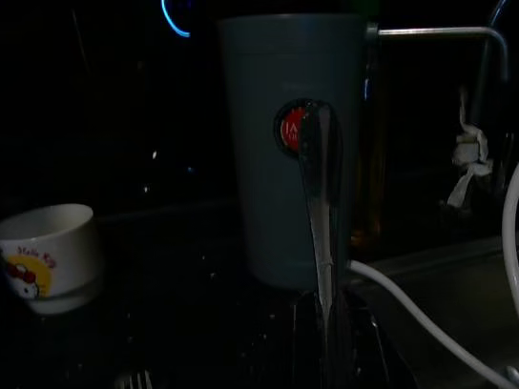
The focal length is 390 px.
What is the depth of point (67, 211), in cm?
38.3
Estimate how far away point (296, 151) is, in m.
0.32
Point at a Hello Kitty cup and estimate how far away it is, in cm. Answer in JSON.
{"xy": [48, 247], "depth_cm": 33.2}
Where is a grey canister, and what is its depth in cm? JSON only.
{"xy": [283, 59], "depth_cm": 29.5}
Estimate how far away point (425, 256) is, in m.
0.47
